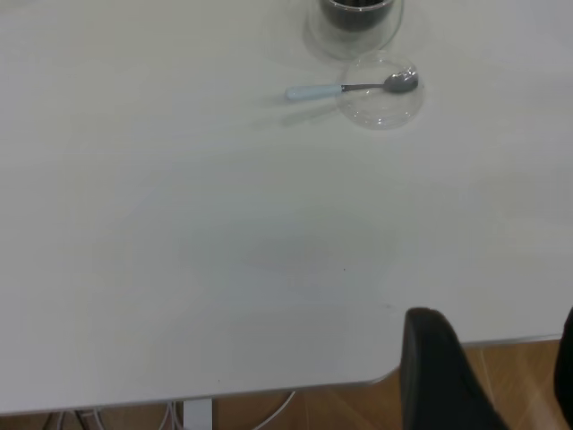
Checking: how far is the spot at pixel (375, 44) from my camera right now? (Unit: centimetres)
Looks like 59.6 centimetres.
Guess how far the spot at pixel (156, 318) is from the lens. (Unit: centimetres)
Somewhere near 47.6 centimetres.
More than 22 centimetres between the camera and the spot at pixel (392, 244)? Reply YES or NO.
YES
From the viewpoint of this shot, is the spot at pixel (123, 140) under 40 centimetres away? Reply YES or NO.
NO
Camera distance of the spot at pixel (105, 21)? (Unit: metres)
Close to 0.617 metres.
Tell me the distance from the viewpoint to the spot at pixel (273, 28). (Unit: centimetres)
It's roughly 61.2 centimetres from the lens.
